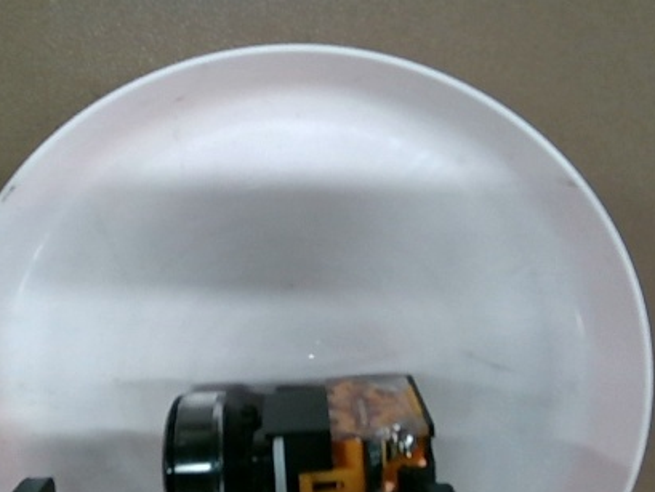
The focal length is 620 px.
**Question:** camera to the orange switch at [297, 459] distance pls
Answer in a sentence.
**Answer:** Relative to the camera, the orange switch at [297, 459] sits at a depth of 5.8 in.

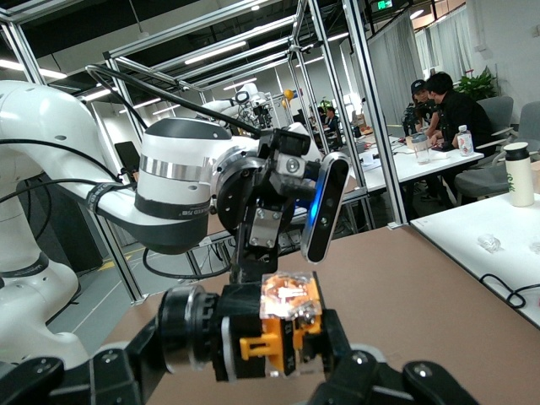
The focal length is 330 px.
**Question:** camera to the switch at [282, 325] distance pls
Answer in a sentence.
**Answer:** Relative to the camera, the switch at [282, 325] sits at a depth of 5.0 in.

